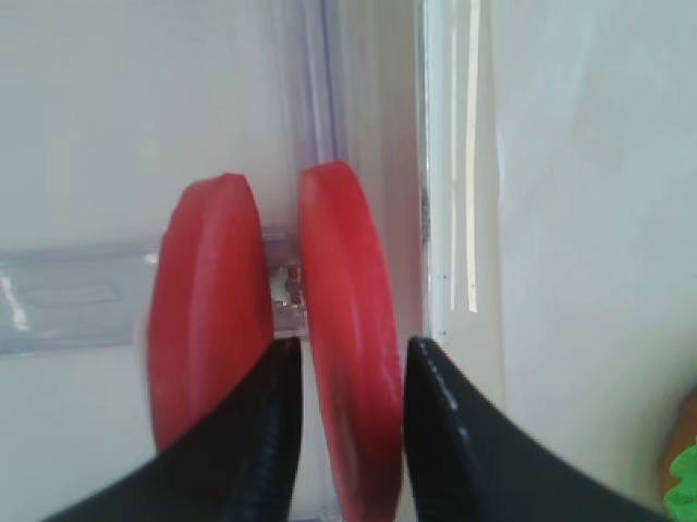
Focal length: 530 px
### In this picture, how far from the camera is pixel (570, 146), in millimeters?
It's roughly 160 mm from the lens.

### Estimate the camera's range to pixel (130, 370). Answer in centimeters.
About 18.1 cm.

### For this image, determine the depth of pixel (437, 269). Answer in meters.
About 0.172 m from the camera.

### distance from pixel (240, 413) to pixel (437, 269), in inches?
About 4.0 in apart.

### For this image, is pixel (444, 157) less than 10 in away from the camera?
Yes.

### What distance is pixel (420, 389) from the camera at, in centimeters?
Roughly 9.8 cm from the viewpoint.

